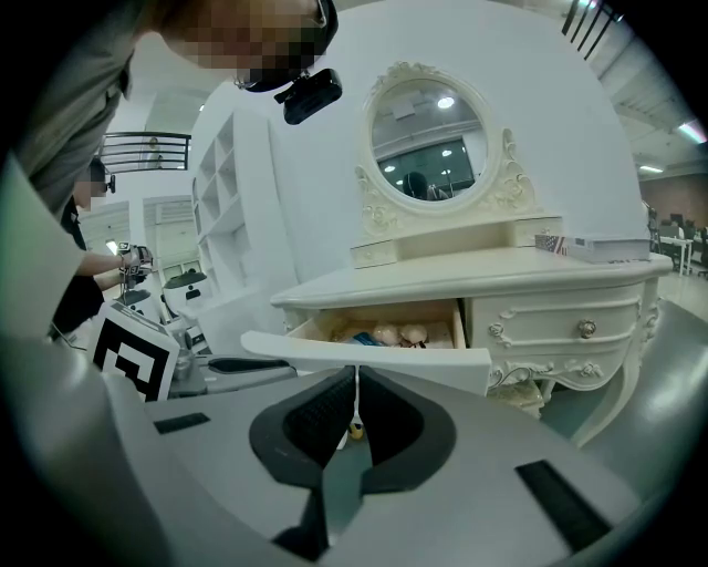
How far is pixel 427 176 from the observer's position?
0.559 meters

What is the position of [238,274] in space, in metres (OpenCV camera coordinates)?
(-1.035, -0.102, 1.257)

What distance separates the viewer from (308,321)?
37.1 centimetres

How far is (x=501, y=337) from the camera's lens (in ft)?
0.743

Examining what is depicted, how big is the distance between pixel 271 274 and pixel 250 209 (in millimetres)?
357

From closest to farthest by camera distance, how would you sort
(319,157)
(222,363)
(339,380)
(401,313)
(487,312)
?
(339,380) → (222,363) → (487,312) → (401,313) → (319,157)

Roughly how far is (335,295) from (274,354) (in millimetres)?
159

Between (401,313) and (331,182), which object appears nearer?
(401,313)

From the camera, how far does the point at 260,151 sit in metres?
0.759

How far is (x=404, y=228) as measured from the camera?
61.6 centimetres

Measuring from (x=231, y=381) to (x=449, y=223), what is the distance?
26.74 inches

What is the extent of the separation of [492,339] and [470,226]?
359 mm

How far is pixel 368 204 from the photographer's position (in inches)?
25.54

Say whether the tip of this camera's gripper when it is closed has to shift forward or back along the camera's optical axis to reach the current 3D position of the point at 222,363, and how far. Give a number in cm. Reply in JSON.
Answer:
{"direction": "forward", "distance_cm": 3.9}

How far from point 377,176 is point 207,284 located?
196.6cm

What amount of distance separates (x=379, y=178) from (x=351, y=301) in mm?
541

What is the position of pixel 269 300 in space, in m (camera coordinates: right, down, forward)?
(-0.465, 0.077, 0.809)

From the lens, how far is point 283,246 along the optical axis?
91.2 centimetres

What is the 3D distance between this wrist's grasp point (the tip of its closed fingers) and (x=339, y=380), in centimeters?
2.0

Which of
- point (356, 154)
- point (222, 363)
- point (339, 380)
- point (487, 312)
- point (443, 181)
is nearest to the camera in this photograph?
point (339, 380)

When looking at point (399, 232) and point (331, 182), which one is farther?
point (331, 182)

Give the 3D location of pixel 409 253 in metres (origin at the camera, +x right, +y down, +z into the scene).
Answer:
(0.183, -0.117, 0.578)

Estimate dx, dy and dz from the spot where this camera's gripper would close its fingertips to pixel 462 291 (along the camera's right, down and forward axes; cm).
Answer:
(16.7, -4.4, 12.6)

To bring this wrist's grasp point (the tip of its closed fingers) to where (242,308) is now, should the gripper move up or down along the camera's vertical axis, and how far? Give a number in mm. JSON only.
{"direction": "down", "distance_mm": 51}

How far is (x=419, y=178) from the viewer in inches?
22.56

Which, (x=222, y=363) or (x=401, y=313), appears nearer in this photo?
(x=222, y=363)

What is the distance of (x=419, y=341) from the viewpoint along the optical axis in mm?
299
